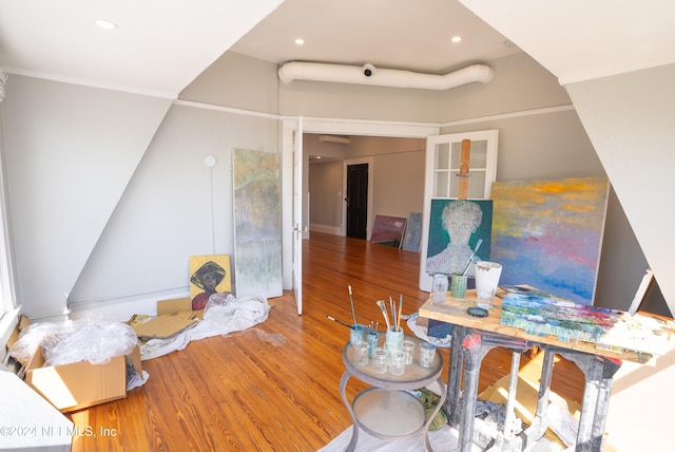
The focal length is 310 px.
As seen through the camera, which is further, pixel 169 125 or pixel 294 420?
pixel 169 125

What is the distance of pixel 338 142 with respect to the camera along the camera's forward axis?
832cm

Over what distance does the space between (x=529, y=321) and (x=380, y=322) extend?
2.10m

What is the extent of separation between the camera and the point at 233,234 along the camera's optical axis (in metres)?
3.67

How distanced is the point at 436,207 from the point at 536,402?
7.78 ft

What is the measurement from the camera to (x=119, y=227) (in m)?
3.08

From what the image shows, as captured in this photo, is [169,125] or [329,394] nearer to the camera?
[329,394]

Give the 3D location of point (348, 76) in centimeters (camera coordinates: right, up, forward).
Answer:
(13, 174, 360)

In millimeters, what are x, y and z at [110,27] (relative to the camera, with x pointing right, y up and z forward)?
(-1245, 1083, 1695)

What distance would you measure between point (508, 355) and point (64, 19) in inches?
149

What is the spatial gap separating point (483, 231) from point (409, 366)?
2.49m

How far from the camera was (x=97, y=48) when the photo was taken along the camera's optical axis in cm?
194

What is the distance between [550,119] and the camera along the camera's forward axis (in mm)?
3311

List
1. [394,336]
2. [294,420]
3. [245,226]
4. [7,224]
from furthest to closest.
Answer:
1. [245,226]
2. [7,224]
3. [294,420]
4. [394,336]

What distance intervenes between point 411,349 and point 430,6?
2758 millimetres

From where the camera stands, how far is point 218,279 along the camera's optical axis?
3.56 m

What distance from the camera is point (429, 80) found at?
3764mm

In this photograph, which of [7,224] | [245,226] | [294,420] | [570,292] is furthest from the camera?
[245,226]

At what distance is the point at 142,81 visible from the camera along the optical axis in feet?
8.21

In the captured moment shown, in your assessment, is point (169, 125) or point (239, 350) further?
point (169, 125)

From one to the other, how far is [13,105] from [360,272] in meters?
4.36

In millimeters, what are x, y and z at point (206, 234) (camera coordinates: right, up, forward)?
(-1508, -103, 3555)

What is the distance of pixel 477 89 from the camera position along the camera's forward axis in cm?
379
